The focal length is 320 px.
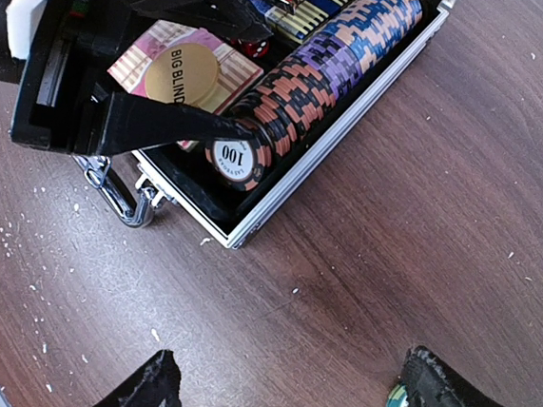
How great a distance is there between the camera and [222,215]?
155mm

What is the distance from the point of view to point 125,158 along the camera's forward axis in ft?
0.67

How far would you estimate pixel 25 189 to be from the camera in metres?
0.21

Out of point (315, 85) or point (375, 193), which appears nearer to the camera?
point (315, 85)

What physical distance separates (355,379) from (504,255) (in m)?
0.12

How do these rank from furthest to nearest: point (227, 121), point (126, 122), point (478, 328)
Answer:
point (478, 328) → point (227, 121) → point (126, 122)

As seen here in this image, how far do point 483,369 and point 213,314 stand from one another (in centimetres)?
17.7

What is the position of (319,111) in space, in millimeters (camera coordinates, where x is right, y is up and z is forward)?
(25, 48, 161)

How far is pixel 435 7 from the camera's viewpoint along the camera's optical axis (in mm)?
166

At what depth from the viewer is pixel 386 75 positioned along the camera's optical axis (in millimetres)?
161

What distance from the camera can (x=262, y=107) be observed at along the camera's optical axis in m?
0.15

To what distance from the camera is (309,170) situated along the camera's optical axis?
17.4 centimetres

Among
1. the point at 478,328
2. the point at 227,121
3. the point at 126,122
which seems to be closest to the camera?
the point at 126,122

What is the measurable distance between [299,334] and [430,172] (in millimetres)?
126

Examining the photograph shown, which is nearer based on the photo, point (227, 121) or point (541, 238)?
point (227, 121)

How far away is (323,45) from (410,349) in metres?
0.18

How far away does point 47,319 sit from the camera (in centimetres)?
19.0

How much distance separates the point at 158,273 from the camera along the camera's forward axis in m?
0.19

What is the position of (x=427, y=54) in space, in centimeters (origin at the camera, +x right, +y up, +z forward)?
(11.2, 10.8, 19.7)

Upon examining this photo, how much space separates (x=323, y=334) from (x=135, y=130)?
5.72 inches

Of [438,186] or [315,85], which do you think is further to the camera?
[438,186]

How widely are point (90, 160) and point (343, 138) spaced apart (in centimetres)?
15.9

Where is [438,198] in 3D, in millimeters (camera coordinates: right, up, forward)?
(103, 3, 180)
